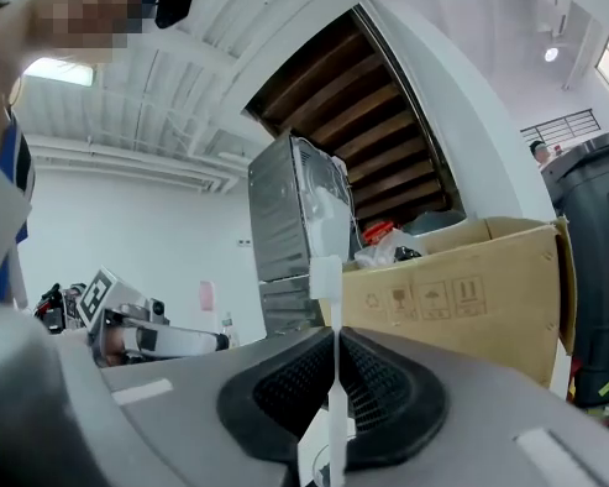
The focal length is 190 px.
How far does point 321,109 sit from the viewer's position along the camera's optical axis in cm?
144.9

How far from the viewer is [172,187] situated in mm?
2253

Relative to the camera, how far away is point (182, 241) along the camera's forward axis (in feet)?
7.418

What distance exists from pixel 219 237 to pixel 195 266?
505mm

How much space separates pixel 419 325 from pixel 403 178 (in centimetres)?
187.8

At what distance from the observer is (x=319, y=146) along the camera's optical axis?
1.181 metres

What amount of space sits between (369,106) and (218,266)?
8.447ft

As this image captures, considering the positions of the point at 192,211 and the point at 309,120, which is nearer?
the point at 309,120

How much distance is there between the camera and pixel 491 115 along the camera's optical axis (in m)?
0.309

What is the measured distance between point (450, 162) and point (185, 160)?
10.509ft

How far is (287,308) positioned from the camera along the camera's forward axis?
1005 millimetres

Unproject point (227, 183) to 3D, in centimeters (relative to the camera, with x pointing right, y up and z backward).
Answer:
(-108.2, 81.5, -249.5)

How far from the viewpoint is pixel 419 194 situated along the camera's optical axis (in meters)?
1.812

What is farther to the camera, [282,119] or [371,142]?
[282,119]

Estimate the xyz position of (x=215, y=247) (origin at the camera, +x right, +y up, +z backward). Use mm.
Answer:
(-1233, -66, -2537)

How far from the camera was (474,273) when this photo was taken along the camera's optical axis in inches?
8.68

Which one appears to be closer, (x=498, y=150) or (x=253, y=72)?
(x=498, y=150)

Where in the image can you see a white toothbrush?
[324, 277]
